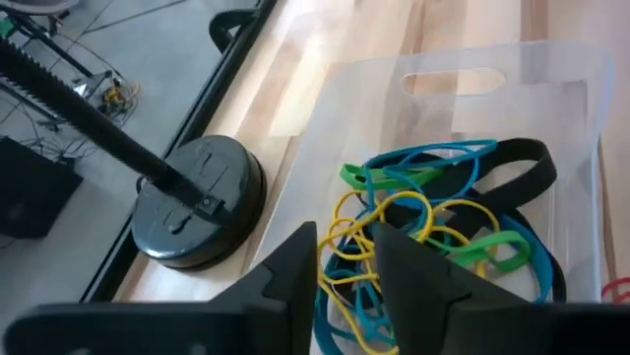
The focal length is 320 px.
| the bin seen at (565, 89) side relative to gripper (left/right) | right |
| Cam view up-or-down from the gripper axis for the bin seen at (565, 89) | up |
| the bin seen at (565, 89) depth (from camera) (centimetres) | 22.1 |
